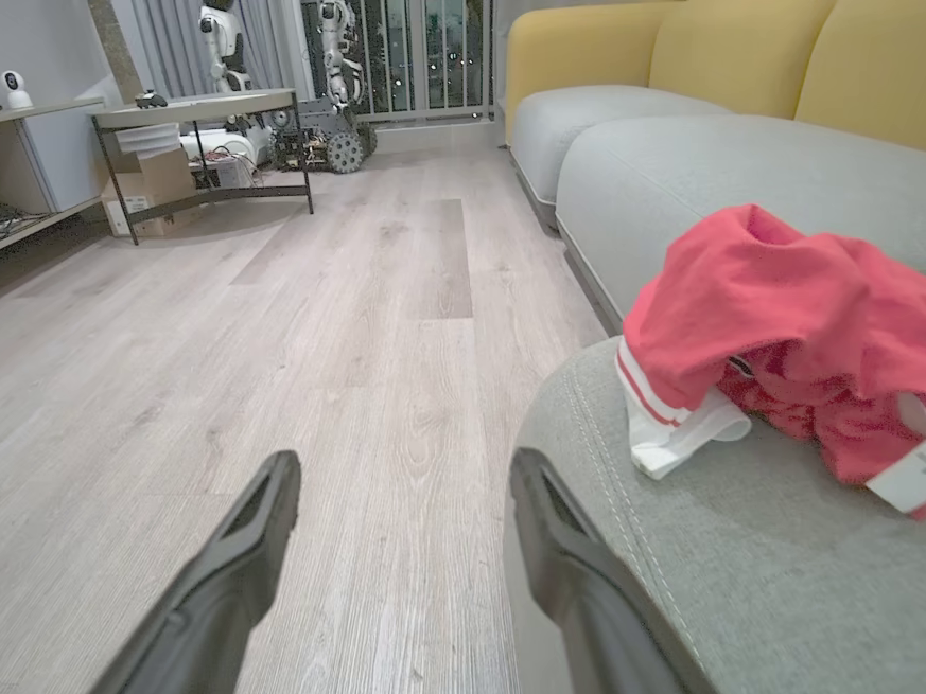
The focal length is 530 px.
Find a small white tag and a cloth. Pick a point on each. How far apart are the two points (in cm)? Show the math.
Small white tag: pixel (918, 478), depth ~ 23.3 cm
Cloth: pixel (781, 316), depth ~ 24.2 cm
Difference across the image ~ 9.3 cm
Depth difference = 24.2 - 23.3 = 0.9 cm
Straight-line distance = sqrt(difference across the image**2 + depth difference**2) = sqrt(9.3**2 + 0.9**2) = 9.3 cm
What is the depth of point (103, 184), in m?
2.19
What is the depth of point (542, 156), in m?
1.73
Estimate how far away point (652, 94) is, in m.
1.87
